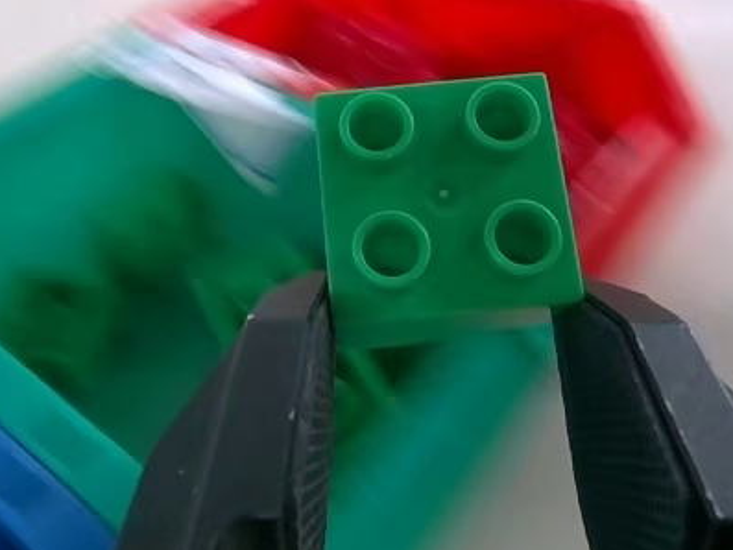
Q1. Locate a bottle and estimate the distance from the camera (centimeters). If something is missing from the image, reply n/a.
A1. n/a

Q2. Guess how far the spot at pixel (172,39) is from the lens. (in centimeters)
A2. 25.0 centimeters

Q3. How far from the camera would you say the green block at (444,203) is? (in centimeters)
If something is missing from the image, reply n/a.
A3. 9.6 centimeters

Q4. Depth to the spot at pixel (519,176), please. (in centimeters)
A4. 9.6 centimeters

